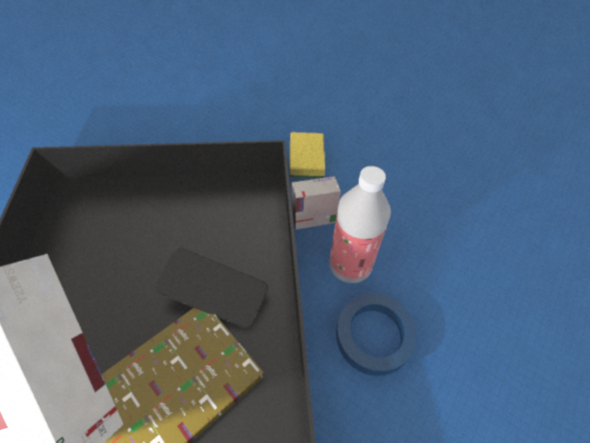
Prompt: please estimate depth for the box at (314,202)
Say it as you would aloud.
Response: six hundred six millimetres

Prompt: closest to cam between the sponge at (306,156) and the bottle at (360,227)?
Response: the bottle

Prompt: How far off is the sponge at (306,156) from the spot at (255,368)? Say it as you would aloud.
Response: three hundred eighty-nine millimetres

Prompt: Work out how far the spot at (64,441) is from the camera's viewpoint. Say it as you would aloud.
Response: three hundred twenty-one millimetres

Prompt: Would you say the spot at (424,29) sits under 600 millimetres away from the camera? Answer yes or no.
Response: no

Prompt: The spot at (255,368) — depth? Say it as you would aloud.
Response: five hundred millimetres

